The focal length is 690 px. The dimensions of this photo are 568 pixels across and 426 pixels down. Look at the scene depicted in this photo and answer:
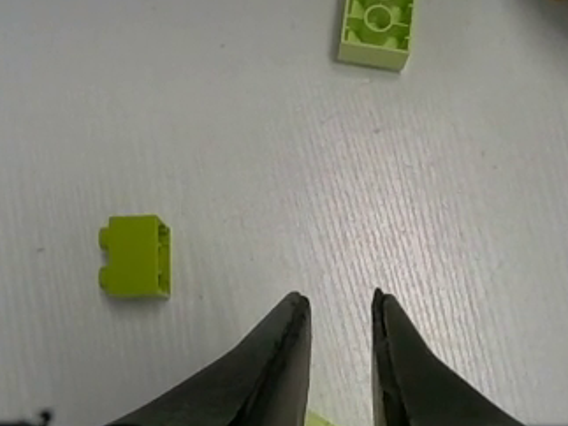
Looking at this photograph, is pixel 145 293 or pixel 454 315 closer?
pixel 145 293

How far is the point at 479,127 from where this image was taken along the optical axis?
12.73 inches

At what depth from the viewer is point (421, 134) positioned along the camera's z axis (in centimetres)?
32.3

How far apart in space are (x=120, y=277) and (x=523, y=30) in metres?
0.223

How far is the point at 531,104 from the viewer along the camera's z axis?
1.068ft

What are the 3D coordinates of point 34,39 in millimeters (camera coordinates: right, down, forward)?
(-113, -79, 332)

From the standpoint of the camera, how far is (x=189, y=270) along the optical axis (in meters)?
0.311

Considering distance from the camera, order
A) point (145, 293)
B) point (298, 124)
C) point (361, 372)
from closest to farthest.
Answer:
1. point (145, 293)
2. point (361, 372)
3. point (298, 124)

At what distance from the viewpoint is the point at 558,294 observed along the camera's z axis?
12.10 inches

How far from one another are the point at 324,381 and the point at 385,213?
8.0 cm

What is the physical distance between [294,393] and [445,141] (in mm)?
227

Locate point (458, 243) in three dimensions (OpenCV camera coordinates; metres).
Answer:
(0.081, 0.014, 0.313)

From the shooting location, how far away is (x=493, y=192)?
317mm

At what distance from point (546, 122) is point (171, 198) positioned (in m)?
0.181

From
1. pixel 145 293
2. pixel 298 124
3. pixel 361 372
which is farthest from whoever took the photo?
pixel 298 124

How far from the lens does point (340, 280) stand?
310 millimetres

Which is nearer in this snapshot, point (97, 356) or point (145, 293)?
point (145, 293)

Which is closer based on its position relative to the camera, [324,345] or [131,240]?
[131,240]

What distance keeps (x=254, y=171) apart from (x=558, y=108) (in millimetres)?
151

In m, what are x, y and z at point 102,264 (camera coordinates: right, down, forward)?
(-0.078, 0.023, 0.312)

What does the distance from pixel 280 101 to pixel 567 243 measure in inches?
5.94

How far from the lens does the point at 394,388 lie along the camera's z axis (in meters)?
0.092

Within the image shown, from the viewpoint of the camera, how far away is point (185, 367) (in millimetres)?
303
